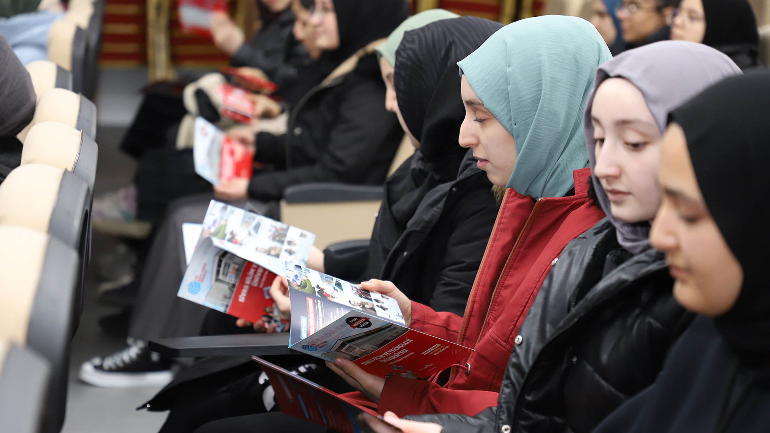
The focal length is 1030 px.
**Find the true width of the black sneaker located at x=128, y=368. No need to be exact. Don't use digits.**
Twelve centimetres

